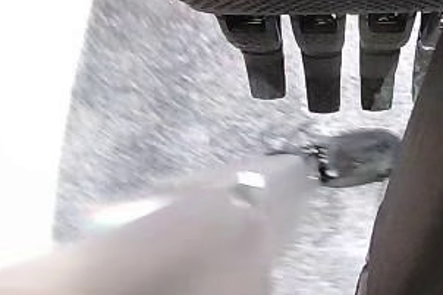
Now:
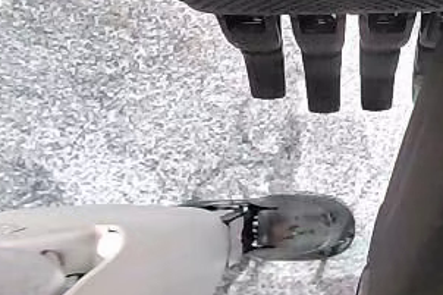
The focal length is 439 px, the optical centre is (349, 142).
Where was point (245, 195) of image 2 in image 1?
[311, 140]
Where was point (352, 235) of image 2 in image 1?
hidden
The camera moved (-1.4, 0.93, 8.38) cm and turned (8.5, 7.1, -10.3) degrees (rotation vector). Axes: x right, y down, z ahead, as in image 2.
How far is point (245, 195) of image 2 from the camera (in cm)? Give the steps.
Match in image 1: (311, 140)
Lens distortion: small
Without the rotation = (311, 140) rotated by (-8.5, -7.1, 10.3) degrees = (250, 194)
Shift in x = 250 − 245 = 5 px, too small to triangulate
Depth ≈ 48.6 cm
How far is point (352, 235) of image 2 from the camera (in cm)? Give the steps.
Match in image 1: hidden, so can't triangulate
Depth ≈ 49.2 cm
